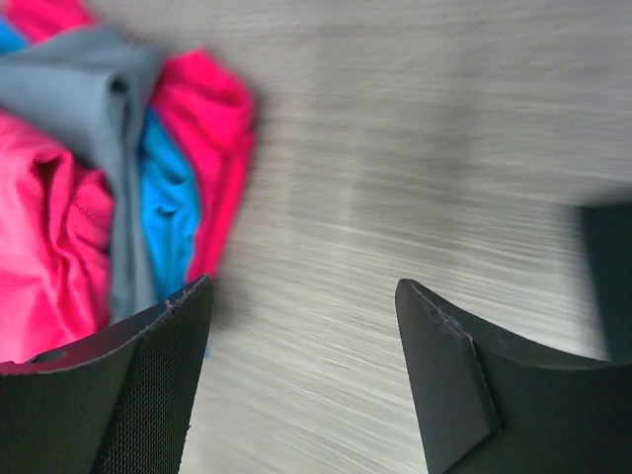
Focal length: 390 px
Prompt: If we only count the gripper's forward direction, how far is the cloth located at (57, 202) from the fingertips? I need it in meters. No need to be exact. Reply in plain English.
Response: 0.05 meters from the fingertips.

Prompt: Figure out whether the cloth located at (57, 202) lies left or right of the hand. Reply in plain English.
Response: Left.

